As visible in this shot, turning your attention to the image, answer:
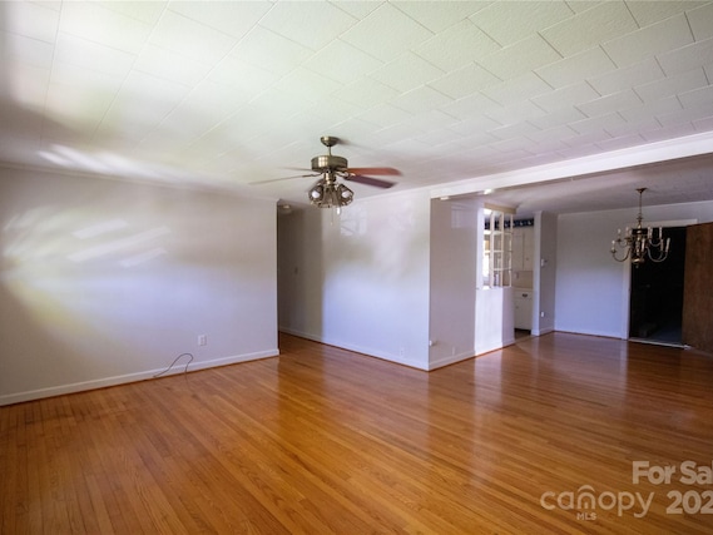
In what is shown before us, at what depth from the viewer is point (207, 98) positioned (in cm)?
210

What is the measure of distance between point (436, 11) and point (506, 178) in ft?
9.01

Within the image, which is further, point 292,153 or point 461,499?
point 292,153

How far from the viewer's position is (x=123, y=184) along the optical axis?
13.9ft

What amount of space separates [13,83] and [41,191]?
7.51 ft

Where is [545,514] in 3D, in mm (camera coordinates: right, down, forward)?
(1082, 1411, 2049)

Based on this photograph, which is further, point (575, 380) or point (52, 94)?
point (575, 380)

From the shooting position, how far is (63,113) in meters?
2.38

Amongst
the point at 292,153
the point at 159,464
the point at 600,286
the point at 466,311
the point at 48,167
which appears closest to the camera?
the point at 159,464

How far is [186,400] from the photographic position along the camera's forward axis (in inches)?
148

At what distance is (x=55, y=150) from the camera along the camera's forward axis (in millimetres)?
3178

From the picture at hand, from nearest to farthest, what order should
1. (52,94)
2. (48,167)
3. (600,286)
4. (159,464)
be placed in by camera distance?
1. (52,94)
2. (159,464)
3. (48,167)
4. (600,286)

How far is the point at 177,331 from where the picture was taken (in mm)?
4623

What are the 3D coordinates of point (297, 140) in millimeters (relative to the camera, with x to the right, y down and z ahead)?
(-456, -982, 2807)

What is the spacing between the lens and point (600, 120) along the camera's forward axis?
7.84 ft

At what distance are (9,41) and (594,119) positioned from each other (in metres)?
3.18

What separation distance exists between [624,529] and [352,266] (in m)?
4.36

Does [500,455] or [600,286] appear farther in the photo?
[600,286]

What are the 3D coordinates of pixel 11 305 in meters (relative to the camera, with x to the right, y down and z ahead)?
(-3.41, 0.37, 3.61)

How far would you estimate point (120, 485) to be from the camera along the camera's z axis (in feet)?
7.70

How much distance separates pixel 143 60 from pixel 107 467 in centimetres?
262

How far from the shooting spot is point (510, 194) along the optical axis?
16.5 feet

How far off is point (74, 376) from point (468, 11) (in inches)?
191
